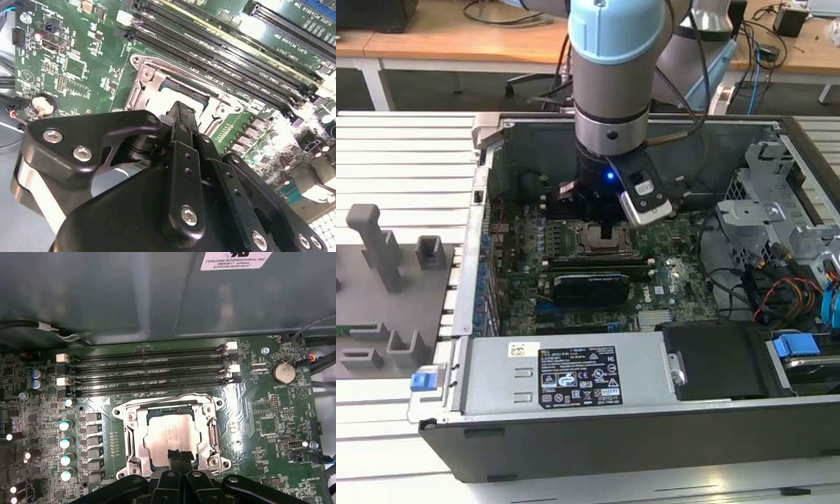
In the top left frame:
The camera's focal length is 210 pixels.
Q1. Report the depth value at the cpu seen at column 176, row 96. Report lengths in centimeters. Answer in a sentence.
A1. The depth of the cpu seen at column 176, row 96 is 17.5 cm.

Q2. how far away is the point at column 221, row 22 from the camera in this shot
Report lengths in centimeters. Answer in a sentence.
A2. The point at column 221, row 22 sits 14.4 cm from the camera.

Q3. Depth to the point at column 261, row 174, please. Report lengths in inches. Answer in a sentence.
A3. The camera is separated from the point at column 261, row 174 by 8.8 in.

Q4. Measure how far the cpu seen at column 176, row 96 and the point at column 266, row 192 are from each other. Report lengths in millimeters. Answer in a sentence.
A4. The cpu seen at column 176, row 96 and the point at column 266, row 192 sit about 102 mm from each other.

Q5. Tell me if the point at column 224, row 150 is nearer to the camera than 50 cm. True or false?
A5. True

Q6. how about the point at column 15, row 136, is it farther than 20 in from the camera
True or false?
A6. False

